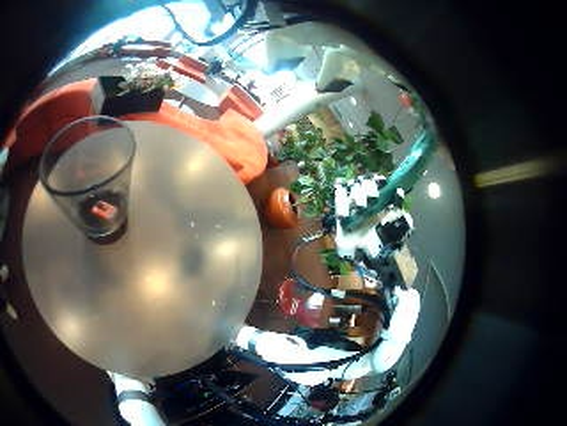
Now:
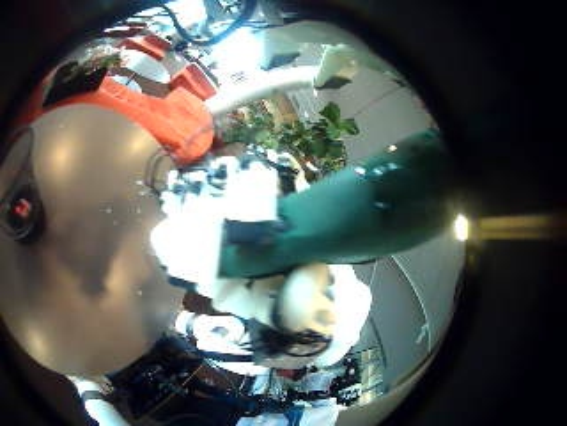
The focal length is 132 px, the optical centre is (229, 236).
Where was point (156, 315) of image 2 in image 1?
[223, 326]
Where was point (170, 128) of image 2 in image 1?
[230, 150]
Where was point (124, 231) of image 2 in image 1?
[205, 245]
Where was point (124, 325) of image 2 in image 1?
[192, 333]
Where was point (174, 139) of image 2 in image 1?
[234, 159]
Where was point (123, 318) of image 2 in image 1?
[192, 326]
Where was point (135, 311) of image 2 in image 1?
[205, 320]
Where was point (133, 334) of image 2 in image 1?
[198, 342]
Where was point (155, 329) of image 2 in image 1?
[219, 339]
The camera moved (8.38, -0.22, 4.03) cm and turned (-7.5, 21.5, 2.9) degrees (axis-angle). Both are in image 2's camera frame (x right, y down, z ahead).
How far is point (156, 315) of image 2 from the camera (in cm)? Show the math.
In image 1: (223, 326)
Lens distortion: too large to triangulate
Estimated depth ≈ 37.3 cm
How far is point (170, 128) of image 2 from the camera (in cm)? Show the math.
In image 1: (230, 150)
Lens distortion: too large to triangulate
Estimated depth ≈ 72.9 cm
